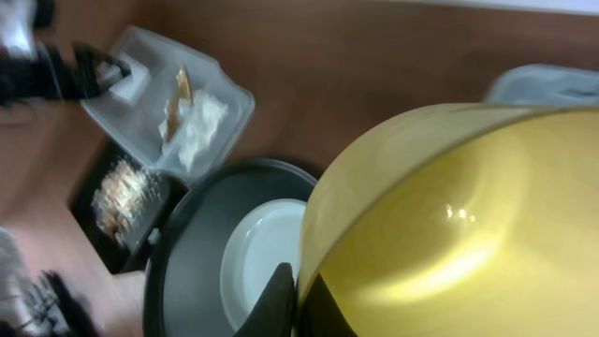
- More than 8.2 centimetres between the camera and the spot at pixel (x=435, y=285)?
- yep
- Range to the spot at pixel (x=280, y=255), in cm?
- 41.3 centimetres
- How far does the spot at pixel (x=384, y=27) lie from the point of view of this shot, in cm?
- 45.7 centimetres
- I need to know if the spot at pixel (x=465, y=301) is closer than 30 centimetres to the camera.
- yep
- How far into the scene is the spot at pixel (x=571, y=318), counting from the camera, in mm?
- 108 millimetres
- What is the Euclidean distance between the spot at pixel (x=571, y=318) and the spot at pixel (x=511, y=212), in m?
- 0.042 metres
